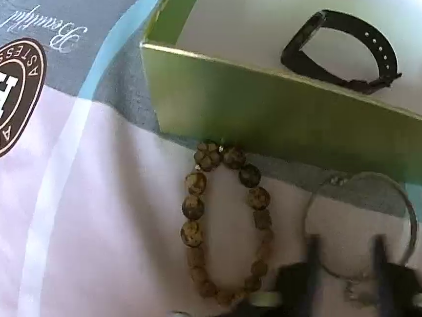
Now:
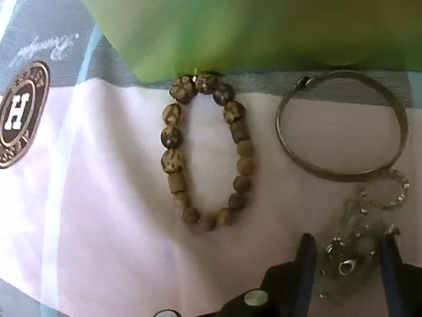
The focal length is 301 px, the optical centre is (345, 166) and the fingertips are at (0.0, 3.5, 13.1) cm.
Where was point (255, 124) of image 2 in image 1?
[277, 213]
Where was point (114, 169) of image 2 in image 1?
[122, 222]
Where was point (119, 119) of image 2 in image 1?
[131, 166]
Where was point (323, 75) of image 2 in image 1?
[346, 176]
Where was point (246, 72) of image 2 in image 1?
[272, 155]
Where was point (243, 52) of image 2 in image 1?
[272, 135]
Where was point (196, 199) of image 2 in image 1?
[213, 273]
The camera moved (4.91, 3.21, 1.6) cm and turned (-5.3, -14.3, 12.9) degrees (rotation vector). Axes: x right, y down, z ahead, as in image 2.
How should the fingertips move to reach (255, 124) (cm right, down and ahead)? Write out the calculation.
In image 1: (277, 213)
Lens distortion: small
Corrected for the turn = (277, 213) rotated by (5.3, 14.3, -12.9) degrees = (362, 189)
Parallax in x = 362 − 255 = 107 px
Pixels from centre = 362 − 345 = 17 px
Depth = (focal length × move right − pixels from centre × move ahead) ÷ parallax = (301 × 4.91 − 17 × 1.6) ÷ 107 = (1477.91 − 27.2) ÷ 107 = 1450.71 ÷ 107 = 13.6 cm
Right of the camera ≈ -4.2 cm
Down from the camera ≈ -2.0 cm
Offset = (right, down, depth) − fingertips = (-4.2, -2.0, 13.6) − (0.0, 3.5, 13.1) = (-4.2, -5.5, 0.5) cm
Between the fingers? no
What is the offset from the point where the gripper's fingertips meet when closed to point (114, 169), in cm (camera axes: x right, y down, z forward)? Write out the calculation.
In image 1: (122, 222)
Lens distortion: too large to triangulate
Depth by eye ≈ 11.8 cm
Right of the camera ≈ -11.5 cm
Down from the camera ≈ 0.1 cm
Offset = (right, down, depth) − fingertips = (-11.5, 0.1, 11.8) − (0.0, 3.5, 13.1) = (-11.5, -3.4, -1.3) cm
Between the fingers? no
